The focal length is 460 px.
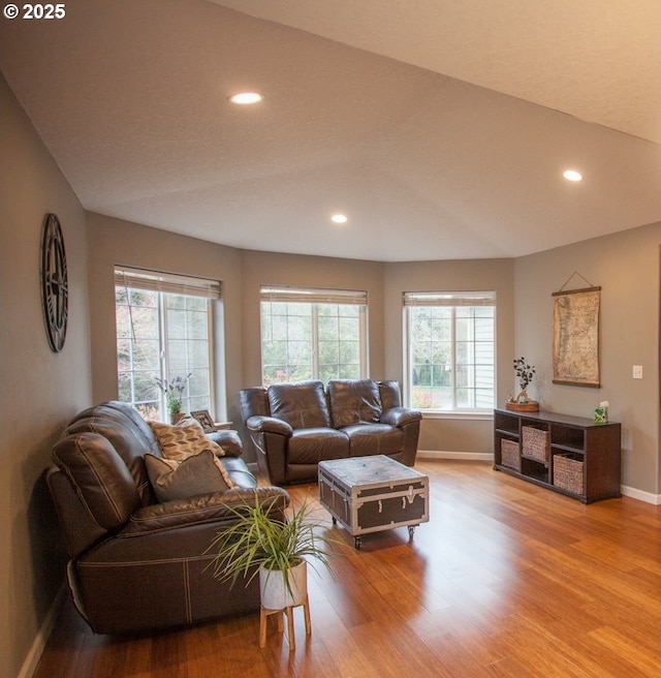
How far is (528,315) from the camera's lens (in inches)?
202

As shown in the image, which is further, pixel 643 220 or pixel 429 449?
pixel 429 449

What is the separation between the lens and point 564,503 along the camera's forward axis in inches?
153

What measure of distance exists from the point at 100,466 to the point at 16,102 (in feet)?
5.21

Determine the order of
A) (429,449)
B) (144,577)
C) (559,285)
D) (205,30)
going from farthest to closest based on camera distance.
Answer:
1. (429,449)
2. (559,285)
3. (144,577)
4. (205,30)

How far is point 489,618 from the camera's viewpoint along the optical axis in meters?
2.29

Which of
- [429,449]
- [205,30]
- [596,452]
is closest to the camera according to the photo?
[205,30]

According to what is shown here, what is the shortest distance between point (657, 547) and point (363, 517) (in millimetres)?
1941

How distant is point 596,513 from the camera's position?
12.0 ft

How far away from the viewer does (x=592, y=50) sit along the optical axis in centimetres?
165

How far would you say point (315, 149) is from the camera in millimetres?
3033

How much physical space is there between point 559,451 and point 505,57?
361cm

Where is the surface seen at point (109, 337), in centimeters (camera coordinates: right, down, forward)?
(-178, -1, 376)

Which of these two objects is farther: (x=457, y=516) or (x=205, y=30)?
(x=457, y=516)

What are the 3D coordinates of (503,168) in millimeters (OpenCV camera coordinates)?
(1272, -1250, 3420)

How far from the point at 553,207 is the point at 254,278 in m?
3.02

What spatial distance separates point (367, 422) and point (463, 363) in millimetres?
1444

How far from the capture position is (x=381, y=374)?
5750 mm

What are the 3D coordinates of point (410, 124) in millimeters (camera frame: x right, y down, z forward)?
(507, -1358, 2945)

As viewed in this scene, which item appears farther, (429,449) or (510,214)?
(429,449)

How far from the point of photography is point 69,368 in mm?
2902

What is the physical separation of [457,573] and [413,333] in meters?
3.34

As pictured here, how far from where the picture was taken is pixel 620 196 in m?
3.52
